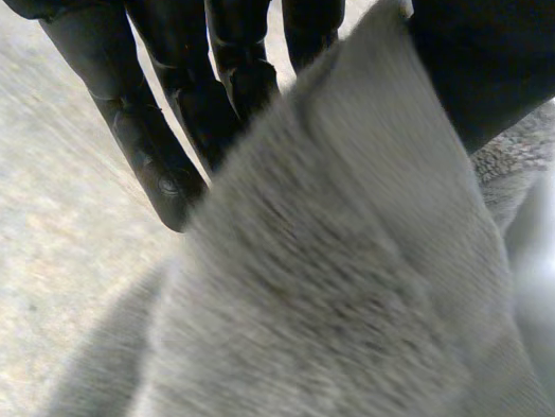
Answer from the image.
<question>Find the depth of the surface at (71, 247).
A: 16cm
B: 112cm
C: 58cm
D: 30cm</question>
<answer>C</answer>
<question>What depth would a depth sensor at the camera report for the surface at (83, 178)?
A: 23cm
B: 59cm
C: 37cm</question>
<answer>B</answer>
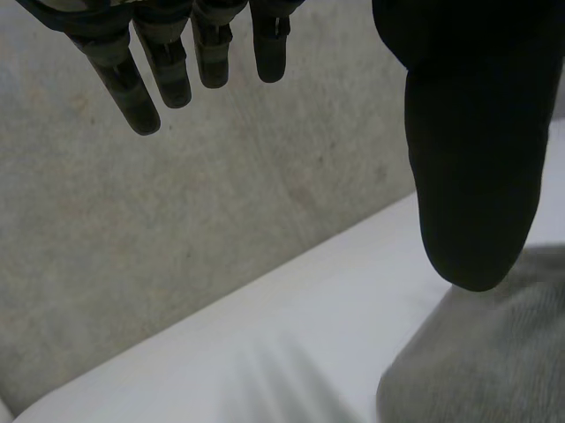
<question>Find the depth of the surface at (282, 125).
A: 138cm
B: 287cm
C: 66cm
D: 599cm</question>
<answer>C</answer>
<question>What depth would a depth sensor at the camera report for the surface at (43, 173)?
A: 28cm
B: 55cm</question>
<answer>B</answer>
